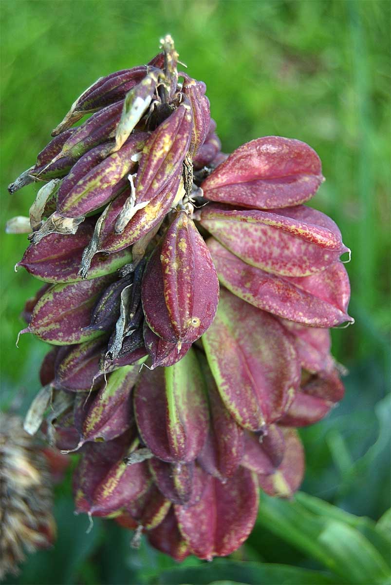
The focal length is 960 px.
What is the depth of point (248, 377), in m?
0.237
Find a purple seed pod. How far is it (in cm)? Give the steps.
Position in the image: (180, 284)
Endpoints: (178, 349), (184, 211)
Apparent size = √((184 - 178)² + (349 - 211)²) = 138 px
Physical size ≈ 3.0 cm
Depth = focal length × physical size / apparent size = 960 × 3.0 / 138 = 20.9 cm
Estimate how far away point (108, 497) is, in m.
0.247
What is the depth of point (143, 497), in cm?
25.7
